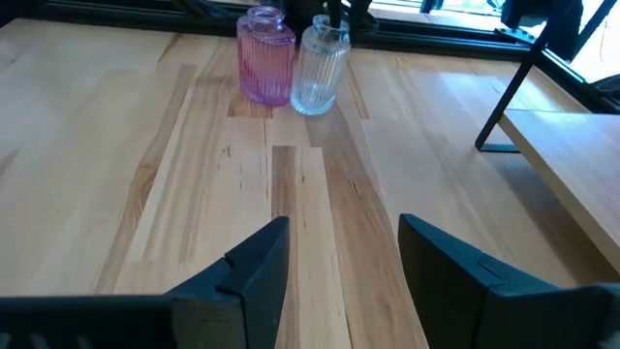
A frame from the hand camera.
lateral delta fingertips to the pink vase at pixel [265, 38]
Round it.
0.06 m left.

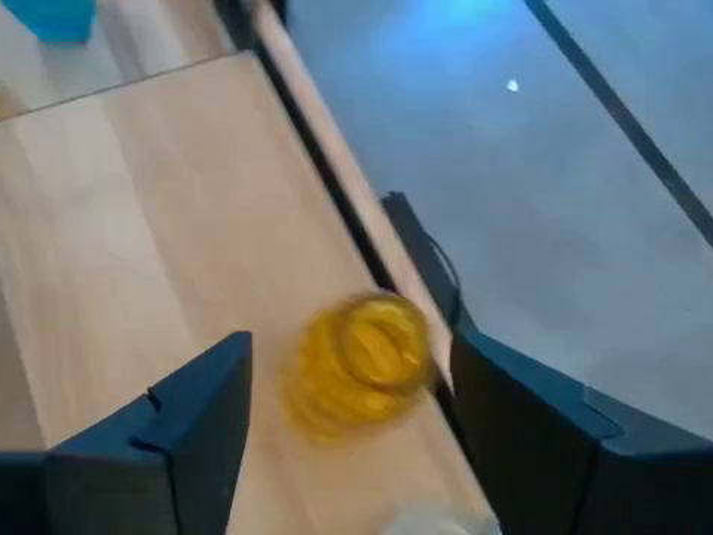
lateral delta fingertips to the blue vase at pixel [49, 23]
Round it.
0.21 m left.

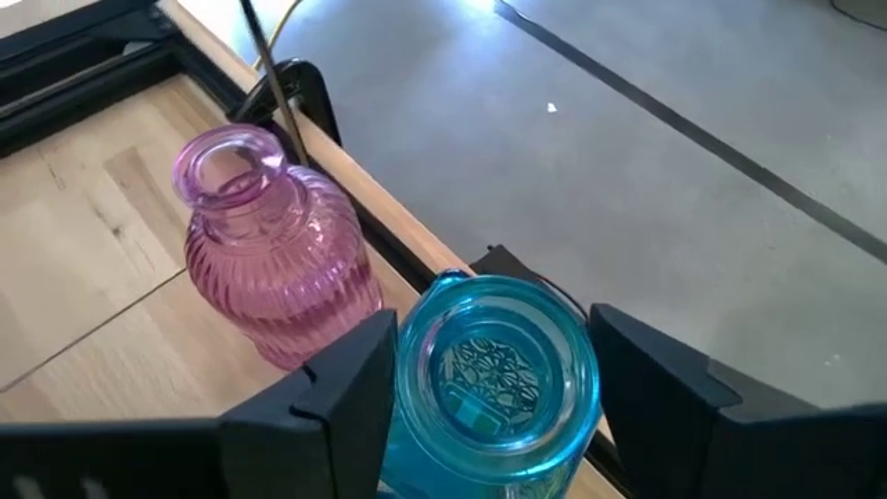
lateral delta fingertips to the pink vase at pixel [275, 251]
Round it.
0.07 m left.

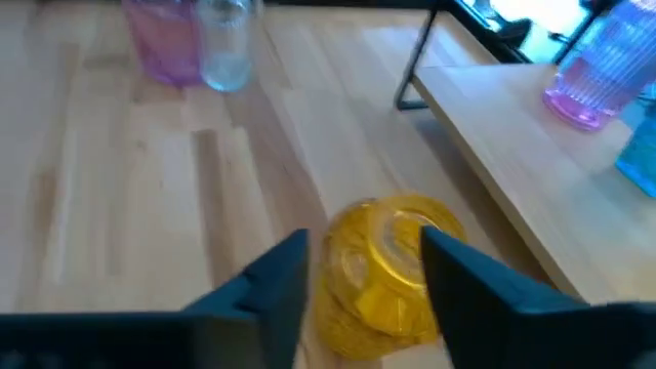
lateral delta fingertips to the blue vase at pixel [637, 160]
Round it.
0.23 m right.

